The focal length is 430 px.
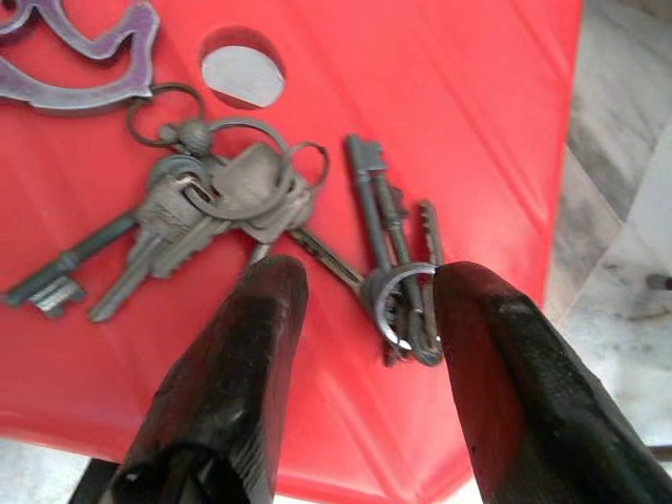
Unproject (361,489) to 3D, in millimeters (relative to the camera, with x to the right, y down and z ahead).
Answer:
(8, 72, 126)

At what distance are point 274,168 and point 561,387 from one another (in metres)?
0.106

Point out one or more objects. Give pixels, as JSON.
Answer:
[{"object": "key ring", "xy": [405, 307]}]

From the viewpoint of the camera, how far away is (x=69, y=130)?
127mm

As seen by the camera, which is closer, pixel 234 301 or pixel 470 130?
pixel 234 301

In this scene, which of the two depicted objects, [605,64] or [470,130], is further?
[605,64]

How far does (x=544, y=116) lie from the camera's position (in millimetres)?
185

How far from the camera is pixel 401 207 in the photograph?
153 mm

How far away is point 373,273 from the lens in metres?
0.134

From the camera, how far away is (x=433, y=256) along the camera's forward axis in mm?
155

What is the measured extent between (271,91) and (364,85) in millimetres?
35

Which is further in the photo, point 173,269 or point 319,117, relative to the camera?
point 319,117

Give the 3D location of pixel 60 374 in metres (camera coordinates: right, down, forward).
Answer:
(-0.072, 0.033, 0.111)

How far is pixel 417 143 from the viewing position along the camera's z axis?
0.161 metres

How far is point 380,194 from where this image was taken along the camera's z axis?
0.147 metres

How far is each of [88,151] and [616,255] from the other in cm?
78.4

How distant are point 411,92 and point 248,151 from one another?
68 millimetres

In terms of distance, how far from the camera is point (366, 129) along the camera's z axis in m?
0.161
